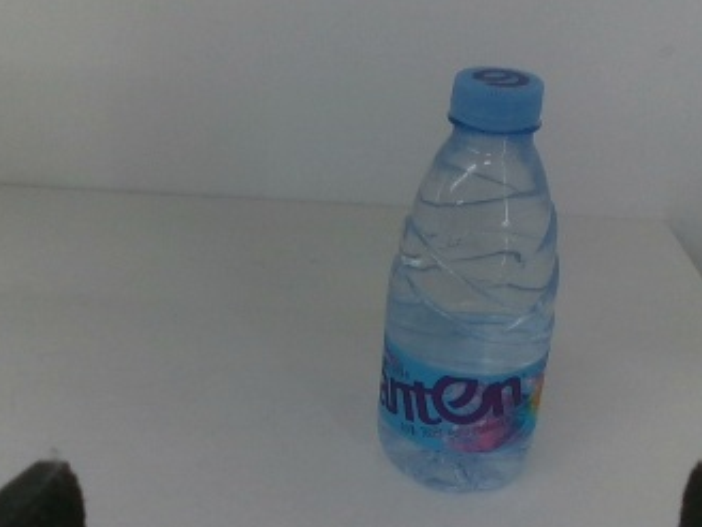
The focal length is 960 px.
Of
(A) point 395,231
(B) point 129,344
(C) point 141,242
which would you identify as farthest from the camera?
(A) point 395,231

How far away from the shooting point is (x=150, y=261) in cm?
56.3

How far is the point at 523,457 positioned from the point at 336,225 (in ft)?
0.844

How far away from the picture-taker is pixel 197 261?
1.863ft

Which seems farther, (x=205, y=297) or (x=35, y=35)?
(x=35, y=35)

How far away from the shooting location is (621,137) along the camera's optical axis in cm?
62.7

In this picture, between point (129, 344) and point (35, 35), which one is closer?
point (129, 344)

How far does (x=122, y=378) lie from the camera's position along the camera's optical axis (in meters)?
0.456

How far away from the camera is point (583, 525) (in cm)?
38.9

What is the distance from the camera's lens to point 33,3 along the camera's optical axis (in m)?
0.588

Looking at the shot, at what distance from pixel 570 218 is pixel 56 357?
355 millimetres

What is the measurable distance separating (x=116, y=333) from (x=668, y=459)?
0.272 m

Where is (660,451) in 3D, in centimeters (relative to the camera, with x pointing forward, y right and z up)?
(43.5, 13.8, -8.4)

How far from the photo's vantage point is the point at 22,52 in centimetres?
60.4

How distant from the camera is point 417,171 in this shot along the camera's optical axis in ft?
2.105

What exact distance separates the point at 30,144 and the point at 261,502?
350 millimetres

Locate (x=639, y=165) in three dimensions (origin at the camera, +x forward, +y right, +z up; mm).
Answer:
(637, 188, 64)

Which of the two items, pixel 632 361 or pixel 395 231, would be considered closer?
pixel 632 361

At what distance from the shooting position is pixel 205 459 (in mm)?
408

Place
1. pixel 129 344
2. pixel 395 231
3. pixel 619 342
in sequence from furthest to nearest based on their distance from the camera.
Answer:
pixel 395 231
pixel 619 342
pixel 129 344

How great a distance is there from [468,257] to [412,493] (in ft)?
0.358

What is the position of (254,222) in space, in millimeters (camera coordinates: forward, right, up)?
(621, -62, 26)

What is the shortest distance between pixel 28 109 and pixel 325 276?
0.229m
